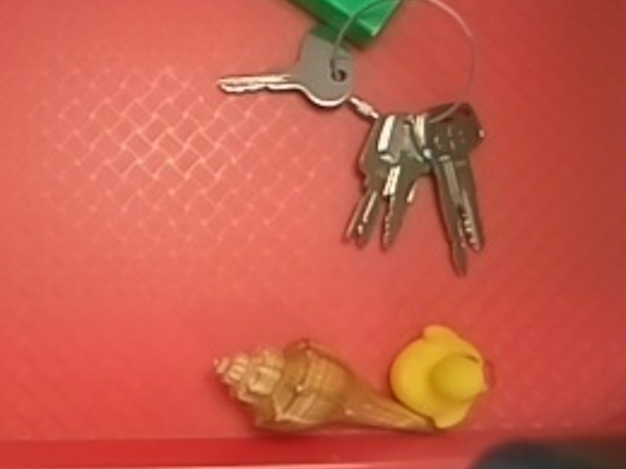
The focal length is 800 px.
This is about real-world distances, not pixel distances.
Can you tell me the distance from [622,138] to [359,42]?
0.365 ft

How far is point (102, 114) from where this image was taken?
0.970ft

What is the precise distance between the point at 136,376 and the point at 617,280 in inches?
7.39

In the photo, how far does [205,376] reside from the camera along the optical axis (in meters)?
0.288

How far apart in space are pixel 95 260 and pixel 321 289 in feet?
0.278

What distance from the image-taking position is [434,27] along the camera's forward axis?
326 mm

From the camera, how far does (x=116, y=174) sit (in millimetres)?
293

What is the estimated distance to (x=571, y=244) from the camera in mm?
323

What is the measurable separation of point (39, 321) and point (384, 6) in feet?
0.575

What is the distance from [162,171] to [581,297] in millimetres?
166

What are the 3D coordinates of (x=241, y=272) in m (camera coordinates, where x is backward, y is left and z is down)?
(-0.296, 0.026, 0.014)

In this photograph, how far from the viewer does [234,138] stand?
0.998 feet

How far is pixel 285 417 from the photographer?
275mm

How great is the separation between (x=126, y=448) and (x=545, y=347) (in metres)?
0.161

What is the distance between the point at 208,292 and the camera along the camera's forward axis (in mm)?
293

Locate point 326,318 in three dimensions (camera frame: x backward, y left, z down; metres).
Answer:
(-0.299, -0.005, 0.031)

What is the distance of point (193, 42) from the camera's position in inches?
12.08

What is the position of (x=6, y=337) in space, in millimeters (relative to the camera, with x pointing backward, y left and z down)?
(-276, 110, 37)
